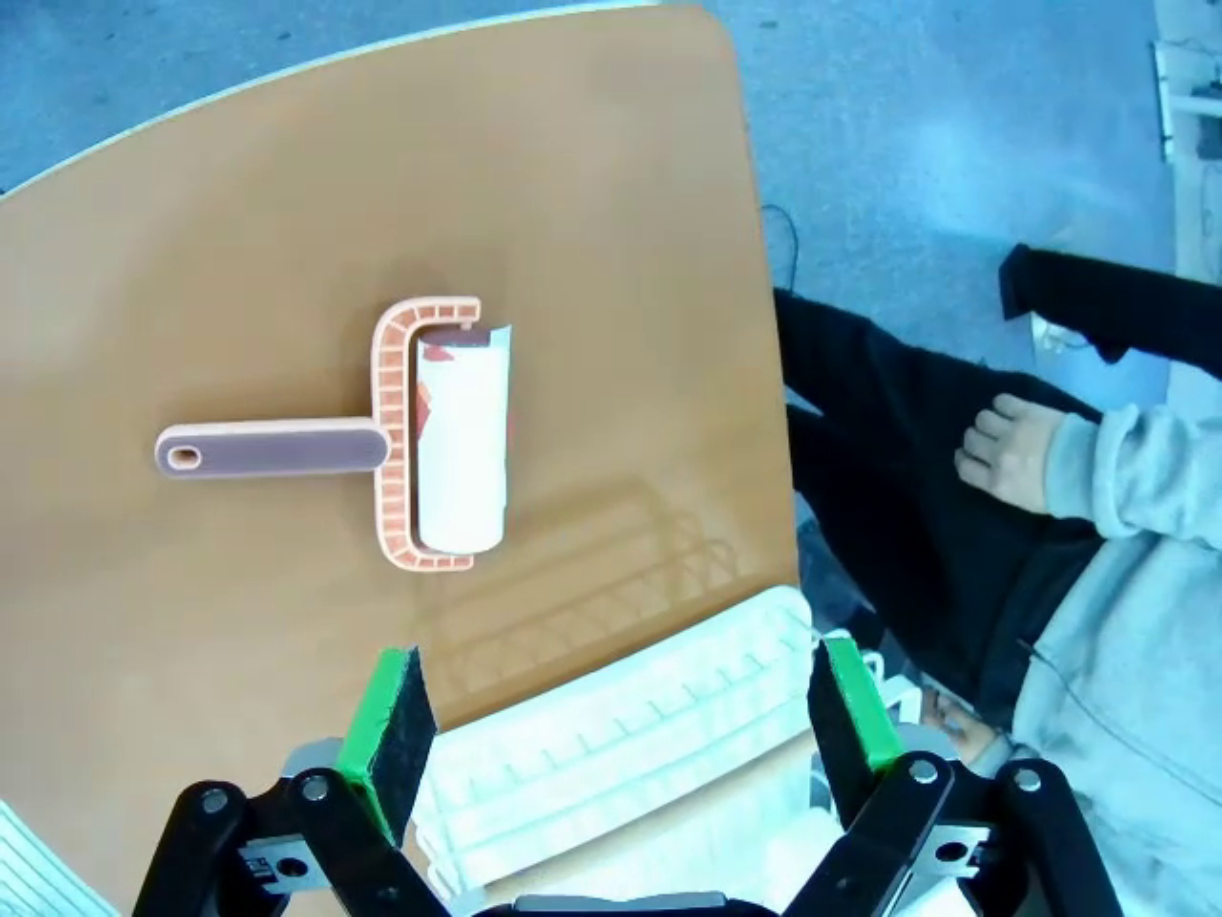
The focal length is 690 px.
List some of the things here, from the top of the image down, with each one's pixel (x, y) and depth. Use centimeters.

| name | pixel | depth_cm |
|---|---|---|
| lint roller | [434, 442] | 30.4 |
| white ribbed plastic object | [512, 789] | 38.3 |

